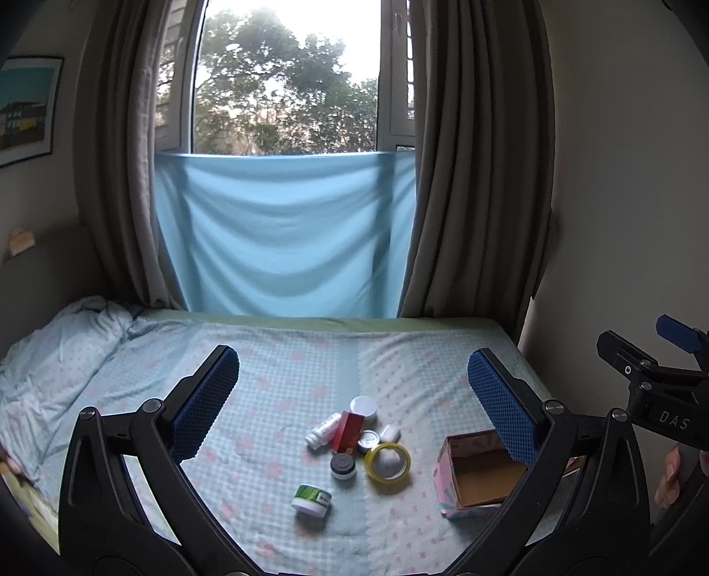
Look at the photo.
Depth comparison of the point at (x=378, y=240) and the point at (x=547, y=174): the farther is the point at (x=378, y=240).
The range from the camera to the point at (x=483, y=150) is 81.6 cm.
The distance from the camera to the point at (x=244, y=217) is 110.5 cm.
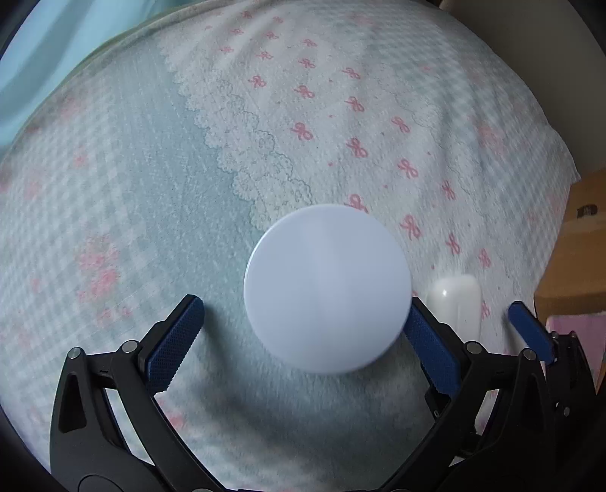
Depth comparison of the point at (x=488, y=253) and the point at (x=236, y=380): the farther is the point at (x=488, y=253).
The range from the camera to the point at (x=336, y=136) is 14.2 cm.
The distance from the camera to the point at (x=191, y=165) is 12.9 cm.
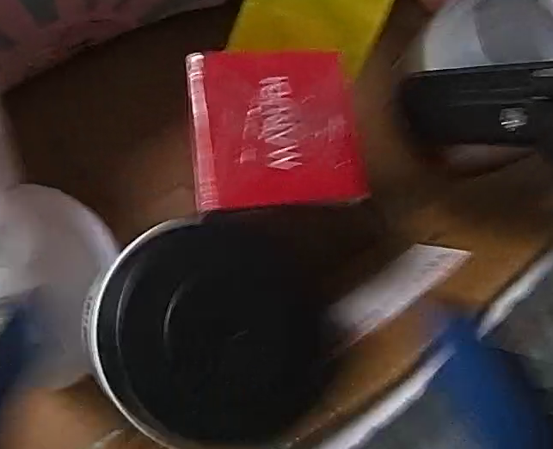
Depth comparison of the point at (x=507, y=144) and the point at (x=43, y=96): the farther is the point at (x=43, y=96).
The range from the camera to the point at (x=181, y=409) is 8.0 cm.
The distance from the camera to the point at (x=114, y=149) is 21.4 cm.
